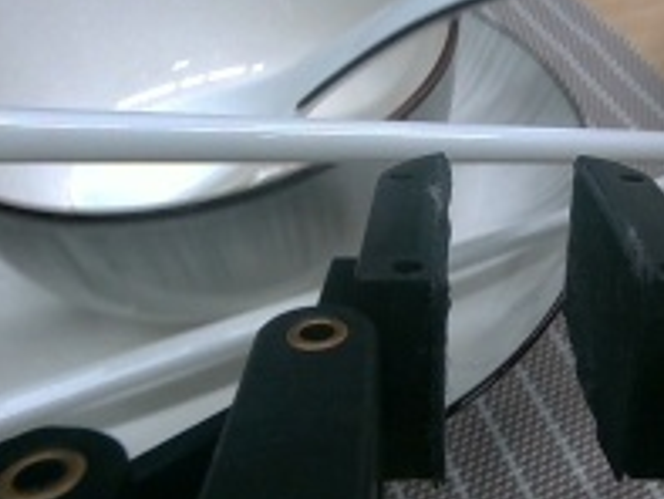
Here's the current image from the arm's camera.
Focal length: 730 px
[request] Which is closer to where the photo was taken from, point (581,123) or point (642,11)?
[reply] Point (581,123).
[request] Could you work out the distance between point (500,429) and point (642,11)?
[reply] Roughly 18.8 cm.
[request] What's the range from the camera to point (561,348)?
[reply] Roughly 17.9 cm.
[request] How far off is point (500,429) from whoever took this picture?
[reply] Roughly 16.8 cm.
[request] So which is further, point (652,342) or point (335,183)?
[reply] Point (335,183).
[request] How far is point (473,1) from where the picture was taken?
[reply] Roughly 14.3 cm.
